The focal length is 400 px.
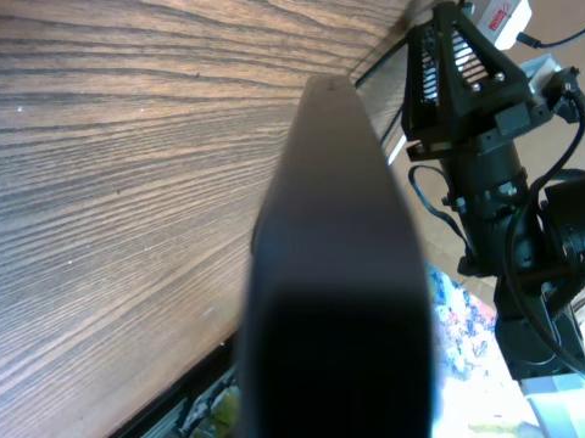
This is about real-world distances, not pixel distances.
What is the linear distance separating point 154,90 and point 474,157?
21.7 centimetres

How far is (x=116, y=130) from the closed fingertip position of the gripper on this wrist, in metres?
0.110

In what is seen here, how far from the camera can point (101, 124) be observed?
5.57 inches

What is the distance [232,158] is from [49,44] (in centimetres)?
11.5

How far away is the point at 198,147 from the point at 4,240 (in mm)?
84

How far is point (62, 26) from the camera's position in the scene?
112 millimetres

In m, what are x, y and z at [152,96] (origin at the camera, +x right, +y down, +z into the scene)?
(-0.051, -0.045, 0.151)

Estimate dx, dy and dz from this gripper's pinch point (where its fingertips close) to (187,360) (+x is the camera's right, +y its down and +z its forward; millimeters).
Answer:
(-108, 103, 295)

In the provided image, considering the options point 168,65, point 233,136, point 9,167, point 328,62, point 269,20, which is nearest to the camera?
point 9,167

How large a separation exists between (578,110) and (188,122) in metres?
0.292

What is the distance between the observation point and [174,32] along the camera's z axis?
14.1cm

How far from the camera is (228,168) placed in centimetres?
22.5

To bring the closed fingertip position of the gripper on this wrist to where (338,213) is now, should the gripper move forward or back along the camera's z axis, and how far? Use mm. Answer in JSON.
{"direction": "back", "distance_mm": 44}

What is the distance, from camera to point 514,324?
29.1 cm

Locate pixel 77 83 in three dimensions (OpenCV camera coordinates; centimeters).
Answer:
(-6.5, -4.1, 12.5)

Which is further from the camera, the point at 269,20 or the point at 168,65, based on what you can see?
the point at 269,20

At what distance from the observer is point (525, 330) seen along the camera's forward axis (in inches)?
11.32

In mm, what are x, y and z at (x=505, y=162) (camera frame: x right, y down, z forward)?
(153, -41, 272)

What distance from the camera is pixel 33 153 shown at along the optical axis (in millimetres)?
129

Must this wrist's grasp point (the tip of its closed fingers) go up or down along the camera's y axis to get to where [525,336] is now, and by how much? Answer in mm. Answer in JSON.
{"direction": "down", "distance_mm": 57}

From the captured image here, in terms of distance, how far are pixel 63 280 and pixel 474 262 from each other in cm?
28.4

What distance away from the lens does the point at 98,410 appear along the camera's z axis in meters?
0.295

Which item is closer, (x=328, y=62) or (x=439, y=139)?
(x=328, y=62)

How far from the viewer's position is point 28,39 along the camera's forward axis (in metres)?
0.108

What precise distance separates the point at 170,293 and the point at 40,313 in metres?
0.094

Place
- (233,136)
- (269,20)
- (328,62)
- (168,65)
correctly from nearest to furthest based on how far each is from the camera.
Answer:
(168,65) → (269,20) → (233,136) → (328,62)
